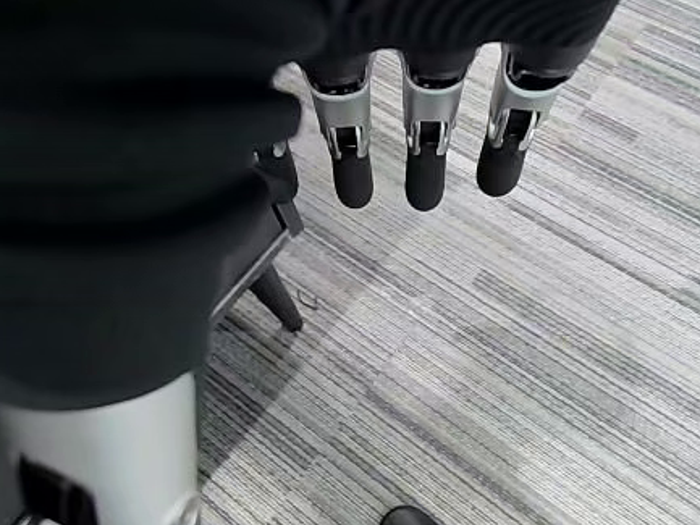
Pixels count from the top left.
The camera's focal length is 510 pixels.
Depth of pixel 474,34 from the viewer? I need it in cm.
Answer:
It's about 7.9 centimetres away.
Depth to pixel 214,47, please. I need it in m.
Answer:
I'd say 0.058 metres.
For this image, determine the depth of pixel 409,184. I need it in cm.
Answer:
Roughly 19.0 centimetres from the viewpoint.
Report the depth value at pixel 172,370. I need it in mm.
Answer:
Close to 68 millimetres.
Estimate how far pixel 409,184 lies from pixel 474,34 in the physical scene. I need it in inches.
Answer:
Looks like 4.4 inches.
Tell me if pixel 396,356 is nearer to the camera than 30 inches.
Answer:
Yes.
